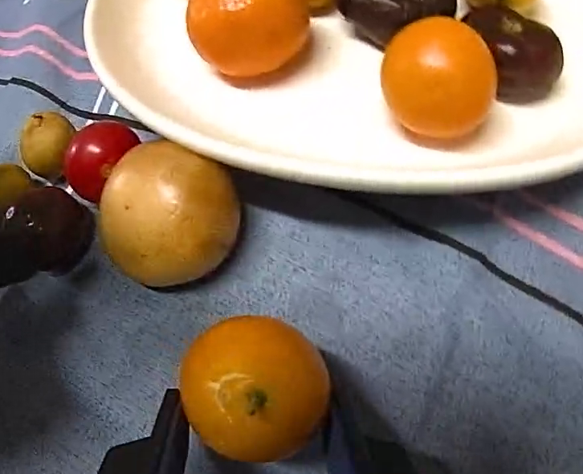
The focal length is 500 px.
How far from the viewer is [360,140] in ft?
0.539

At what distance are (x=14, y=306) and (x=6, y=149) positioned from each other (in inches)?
3.19

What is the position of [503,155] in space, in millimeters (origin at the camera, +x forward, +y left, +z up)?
(150, -69, 27)

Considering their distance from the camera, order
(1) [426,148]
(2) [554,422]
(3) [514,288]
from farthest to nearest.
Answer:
(1) [426,148] → (3) [514,288] → (2) [554,422]

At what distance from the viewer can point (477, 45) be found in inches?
5.35

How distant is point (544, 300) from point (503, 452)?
4.6 cm

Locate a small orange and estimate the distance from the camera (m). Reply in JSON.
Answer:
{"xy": [255, 389], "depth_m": 0.093}

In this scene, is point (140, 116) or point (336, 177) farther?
point (140, 116)

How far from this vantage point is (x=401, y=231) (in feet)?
0.495

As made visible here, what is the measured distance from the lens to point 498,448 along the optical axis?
11.6cm

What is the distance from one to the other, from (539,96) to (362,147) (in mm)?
72

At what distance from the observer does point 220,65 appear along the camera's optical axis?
172 mm

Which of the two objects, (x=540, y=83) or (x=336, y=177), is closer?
(x=336, y=177)

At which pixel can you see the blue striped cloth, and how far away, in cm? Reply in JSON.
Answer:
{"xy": [507, 397], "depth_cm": 12.2}

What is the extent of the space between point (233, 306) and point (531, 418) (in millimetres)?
95

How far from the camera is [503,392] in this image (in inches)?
4.83

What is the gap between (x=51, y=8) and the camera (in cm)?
23.9

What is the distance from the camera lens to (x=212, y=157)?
13.7 cm

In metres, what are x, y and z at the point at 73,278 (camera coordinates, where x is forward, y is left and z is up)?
(0.164, 0.078, -0.014)
